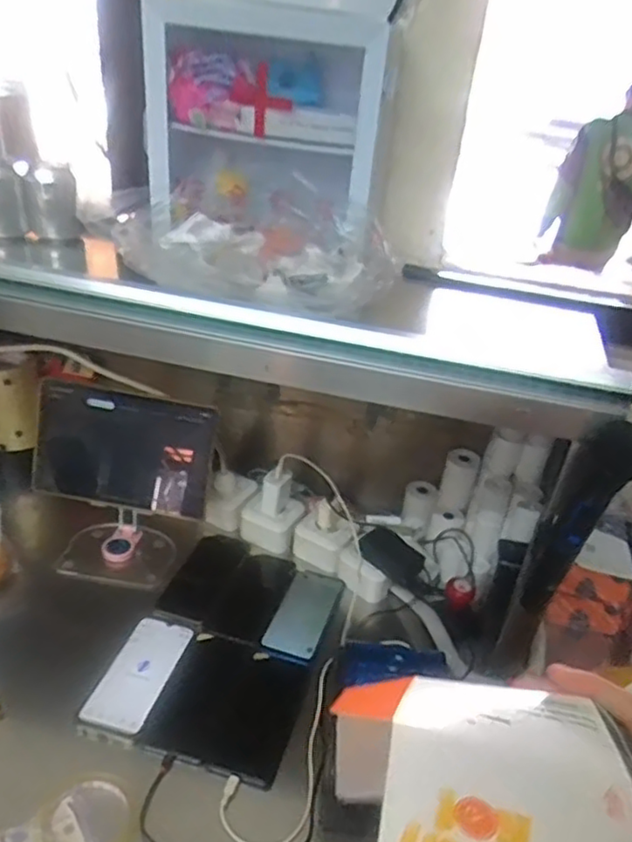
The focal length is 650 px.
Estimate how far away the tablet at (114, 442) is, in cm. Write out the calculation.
Edge pixels: (38, 434), (211, 467)
Real size parallel to the image plane ~ 25.3 cm
Apparent size = sqrt((211 - 38)**2 + (467 - 434)**2) = 176 px
Depth = focal length * real size / apparent size = 650 * 25.3 / 176 = 93.4 cm
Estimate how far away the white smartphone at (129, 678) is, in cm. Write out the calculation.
Edge pixels: (165, 621), (102, 731)
Real size parallel to the image plane ~ 15.1 cm
Apparent size = sqrt((165 - 102)**2 + (731 - 621)**2) = 127 px
Depth = focal length * real size / apparent size = 650 * 15.1 / 127 = 77.3 cm
